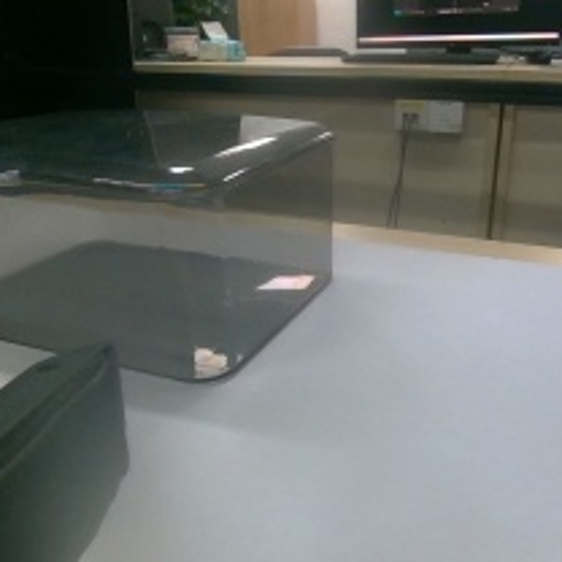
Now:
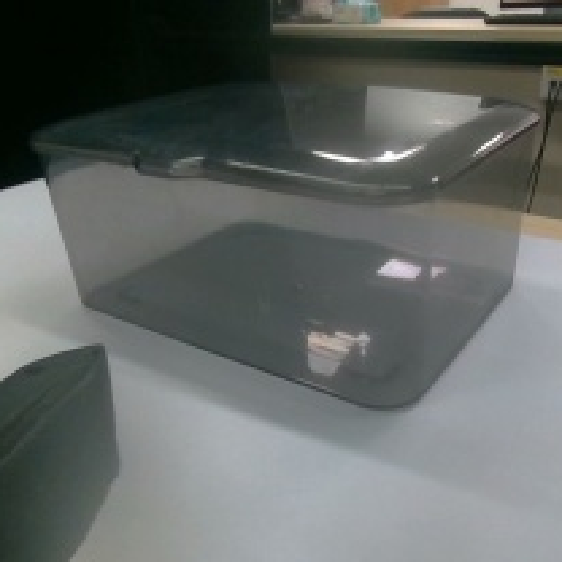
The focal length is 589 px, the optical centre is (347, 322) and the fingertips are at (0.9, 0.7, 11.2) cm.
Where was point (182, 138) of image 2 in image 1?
[6, 155]
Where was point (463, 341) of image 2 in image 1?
[280, 325]
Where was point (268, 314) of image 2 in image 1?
[105, 316]
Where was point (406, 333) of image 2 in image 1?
[221, 319]
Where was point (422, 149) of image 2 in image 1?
[221, 156]
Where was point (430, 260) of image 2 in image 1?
[241, 257]
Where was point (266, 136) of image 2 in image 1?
[82, 151]
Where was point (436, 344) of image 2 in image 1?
[250, 327]
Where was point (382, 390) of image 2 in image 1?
[201, 366]
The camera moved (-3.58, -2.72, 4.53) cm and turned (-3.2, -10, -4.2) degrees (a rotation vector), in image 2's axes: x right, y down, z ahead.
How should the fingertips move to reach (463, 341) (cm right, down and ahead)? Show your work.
Match in image 1: (280, 325)
Lens distortion: small
Without the rotation = (280, 325) rotated by (3.2, 10, 4.2) degrees = (384, 291)
Parallax in x = 384 − 463 = -79 px
Pixels from centre = 384 − 347 = 37 px
Depth = (focal length × move right − pixels from centre × move ahead) ÷ parallax = (589 × (-3.58) − 37 × 4.53) ÷ (-79) = (-2108.62 − 167.61) ÷ (-79) = -2276.23 ÷ (-79) = 28.8 cm
Right of the camera = (x − centre x) × depth ÷ focal length = (463 − 347) × 28.8 ÷ 589 = 5.7 cm
Down from the camera = (y − centre y) × depth ÷ focal length = (341 − 322) × 28.8 ÷ 589 = 0.9 cm
Offset = (right, down, depth) − fingertips = (5.7, 0.9, 28.8) − (0.9, 0.7, 11.2) = (4.8, 0.2, 17.6) cm
Is that point where the fingertips would close? no
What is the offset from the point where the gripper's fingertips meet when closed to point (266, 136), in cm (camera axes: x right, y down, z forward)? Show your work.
Match in image 1: (82, 151)
Lens distortion: small
Without the rotation = (82, 151) rotated by (3.2, 10, 4.2) degrees = (208, 111)
Parallax in x = 208 − 266 = -58 px
Pixels from centre = 208 − 347 = -139 px
Depth = (focal length × move right − pixels from centre × move ahead) ÷ parallax = (589 × (-3.58) − (-139) × 4.53) ÷ (-58) = (-2108.62 − (-629.67)) ÷ (-58) = -1478.95 ÷ (-58) = 25.5 cm
Right of the camera = (x − centre x) × depth ÷ focal length = (266 − 347) × 25.5 ÷ 589 = -3.5 cm
Down from the camera = (y − centre y) × depth ÷ focal length = (136 − 322) × 25.5 ÷ 589 = -8.1 cm
Offset = (right, down, depth) − fingertips = (-3.5, -8.1, 25.5) − (0.9, 0.7, 11.2) = (-4.4, -8.8, 14.3) cm
Is that point where the fingertips would close? no
